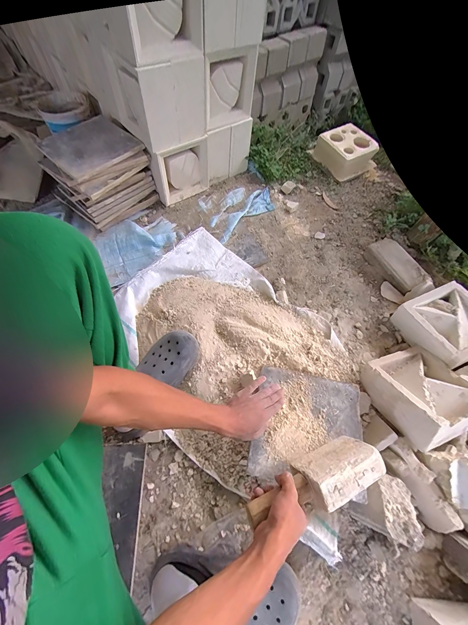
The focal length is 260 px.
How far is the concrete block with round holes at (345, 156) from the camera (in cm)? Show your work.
Edge pixels: (322, 133), (364, 172)
Physical span ≈ 27.2 cm
Span in pixels = √((364 - 322)² + (172 - 133)²) = 57 px
Depth = focal length · physical span / span in pixels = 260 · 27.2 / 57 = 124.1 cm
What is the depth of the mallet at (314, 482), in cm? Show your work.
Edge pixels: (249, 518), (379, 452)
Physical span ≈ 25.9 cm
Span in pixels = √((379 - 249)² + (518 - 452)²) = 146 px
Depth = focal length · physical span / span in pixels = 260 · 25.9 / 146 = 46.1 cm
